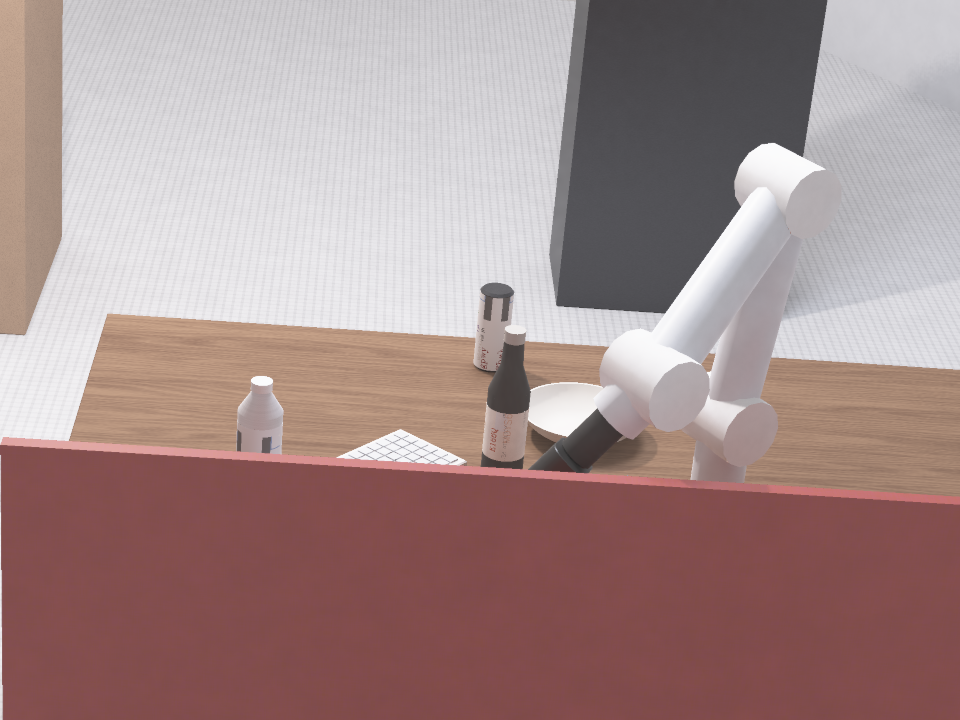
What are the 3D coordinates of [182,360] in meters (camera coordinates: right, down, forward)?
(-0.458, 0.001, 3.424)

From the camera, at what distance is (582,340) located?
16.727 ft

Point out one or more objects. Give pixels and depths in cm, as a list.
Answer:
- bottle (260, 419): 304.0 cm

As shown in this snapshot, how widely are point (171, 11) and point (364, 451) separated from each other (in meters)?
4.210

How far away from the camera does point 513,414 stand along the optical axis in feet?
10.163

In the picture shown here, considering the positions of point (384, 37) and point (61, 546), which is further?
point (384, 37)

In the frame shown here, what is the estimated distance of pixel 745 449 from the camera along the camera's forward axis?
2944mm

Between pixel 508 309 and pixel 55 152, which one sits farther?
pixel 55 152

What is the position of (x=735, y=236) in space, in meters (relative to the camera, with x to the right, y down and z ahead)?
(0.321, -0.155, 2.796)

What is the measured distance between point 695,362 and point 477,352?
816mm

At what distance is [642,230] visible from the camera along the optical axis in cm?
517.9

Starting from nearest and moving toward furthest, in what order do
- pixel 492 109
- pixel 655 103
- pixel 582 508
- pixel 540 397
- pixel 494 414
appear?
pixel 582 508
pixel 494 414
pixel 540 397
pixel 655 103
pixel 492 109

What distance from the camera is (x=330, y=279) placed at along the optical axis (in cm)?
529.1

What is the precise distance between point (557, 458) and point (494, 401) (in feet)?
1.200

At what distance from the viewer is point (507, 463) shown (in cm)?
313.1

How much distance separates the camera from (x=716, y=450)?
293.9 cm

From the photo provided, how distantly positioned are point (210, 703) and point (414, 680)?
0.255 metres

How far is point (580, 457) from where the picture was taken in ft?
9.046
